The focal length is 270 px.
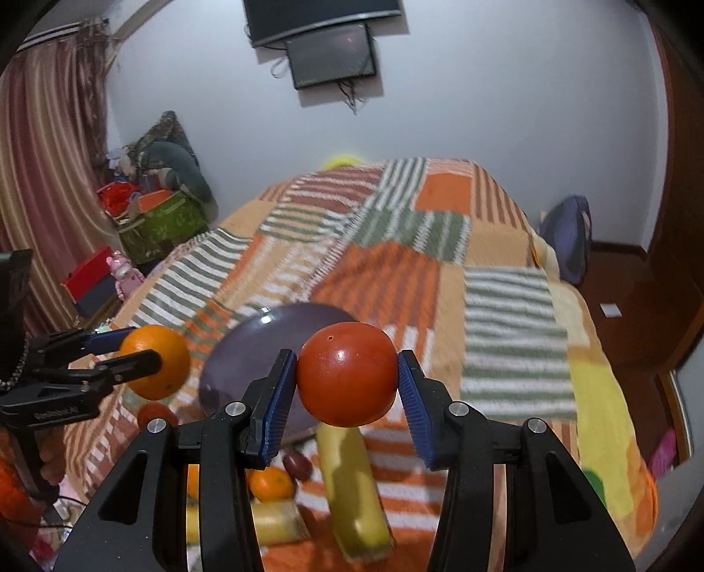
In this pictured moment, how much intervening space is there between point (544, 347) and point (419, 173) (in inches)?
19.93

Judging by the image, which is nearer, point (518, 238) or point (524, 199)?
point (518, 238)

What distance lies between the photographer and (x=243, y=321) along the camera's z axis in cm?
33.6

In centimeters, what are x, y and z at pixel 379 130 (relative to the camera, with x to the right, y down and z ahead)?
(16.7, -77.5, 113.2)

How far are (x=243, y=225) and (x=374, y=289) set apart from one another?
0.35m

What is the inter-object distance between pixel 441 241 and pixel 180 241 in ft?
4.91

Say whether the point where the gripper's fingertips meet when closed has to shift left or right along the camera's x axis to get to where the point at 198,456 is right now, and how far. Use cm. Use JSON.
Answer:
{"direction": "left", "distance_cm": 4.4}

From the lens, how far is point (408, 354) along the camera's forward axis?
109 millimetres

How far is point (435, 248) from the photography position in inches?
16.54

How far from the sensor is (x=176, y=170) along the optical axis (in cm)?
126.5

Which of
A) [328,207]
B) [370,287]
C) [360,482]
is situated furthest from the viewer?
[328,207]

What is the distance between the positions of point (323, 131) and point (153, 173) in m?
1.04

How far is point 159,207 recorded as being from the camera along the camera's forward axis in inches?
48.04

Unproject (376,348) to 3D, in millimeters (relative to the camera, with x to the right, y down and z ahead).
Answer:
(13, 23, 108)

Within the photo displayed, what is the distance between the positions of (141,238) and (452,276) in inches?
64.18

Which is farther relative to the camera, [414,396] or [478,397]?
[478,397]

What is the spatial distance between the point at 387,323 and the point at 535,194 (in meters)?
1.39

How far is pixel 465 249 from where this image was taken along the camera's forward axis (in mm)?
415

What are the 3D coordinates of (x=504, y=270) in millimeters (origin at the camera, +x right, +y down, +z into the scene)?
(220, -30, 328)

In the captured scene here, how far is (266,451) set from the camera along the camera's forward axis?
0.213 ft

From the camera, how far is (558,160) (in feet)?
3.14

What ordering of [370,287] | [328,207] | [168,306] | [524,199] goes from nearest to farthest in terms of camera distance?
[370,287] < [168,306] < [328,207] < [524,199]

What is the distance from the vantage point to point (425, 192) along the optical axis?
1.739 feet

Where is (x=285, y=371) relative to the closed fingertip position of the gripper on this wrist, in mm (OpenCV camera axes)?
(-24, -6, -28)

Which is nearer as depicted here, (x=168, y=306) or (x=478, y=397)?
(x=478, y=397)

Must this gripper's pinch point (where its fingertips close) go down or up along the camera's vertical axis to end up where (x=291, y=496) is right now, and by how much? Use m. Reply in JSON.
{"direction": "down", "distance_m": 0.119}

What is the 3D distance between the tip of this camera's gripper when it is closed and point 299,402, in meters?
0.14
